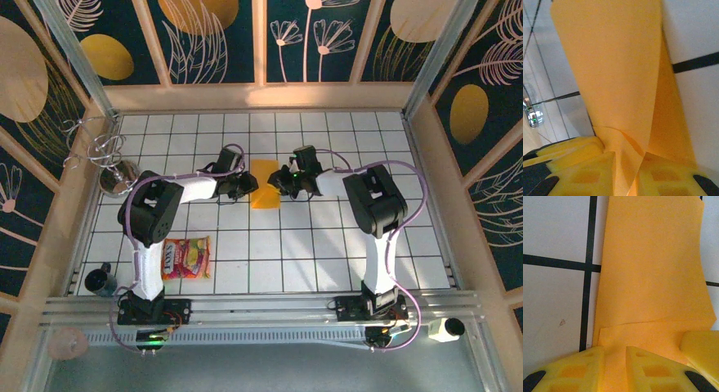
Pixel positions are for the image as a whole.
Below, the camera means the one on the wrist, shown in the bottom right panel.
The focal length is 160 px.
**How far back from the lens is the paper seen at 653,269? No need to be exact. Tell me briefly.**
The range from the camera to the paper seen at 653,269 is 11 cm.

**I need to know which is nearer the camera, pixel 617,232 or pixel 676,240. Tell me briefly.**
Between pixel 617,232 and pixel 676,240, the one more in the foreground is pixel 617,232.

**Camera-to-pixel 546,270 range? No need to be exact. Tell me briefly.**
The depth of pixel 546,270 is 7 cm.

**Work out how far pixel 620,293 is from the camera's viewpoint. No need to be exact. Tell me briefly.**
In camera coordinates, pixel 620,293 has a depth of 10 cm.

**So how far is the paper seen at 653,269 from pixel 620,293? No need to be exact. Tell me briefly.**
The actual distance between the paper seen at 653,269 and pixel 620,293 is close to 3 cm.

